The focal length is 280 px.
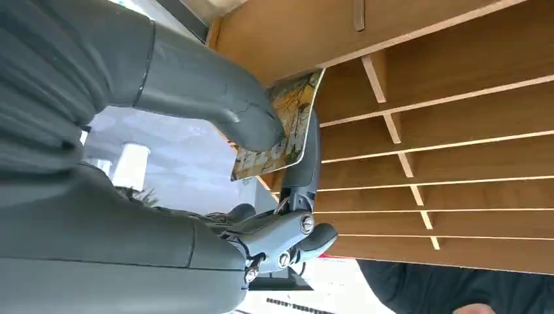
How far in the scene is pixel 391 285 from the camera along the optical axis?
28.96 inches

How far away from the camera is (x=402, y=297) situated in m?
0.742

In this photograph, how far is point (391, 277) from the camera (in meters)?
0.730

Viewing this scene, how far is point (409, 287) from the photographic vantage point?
734 mm

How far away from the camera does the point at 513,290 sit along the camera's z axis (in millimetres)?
705

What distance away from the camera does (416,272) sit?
73.1cm

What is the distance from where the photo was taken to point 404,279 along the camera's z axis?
733 millimetres

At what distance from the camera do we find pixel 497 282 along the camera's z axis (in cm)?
71.1
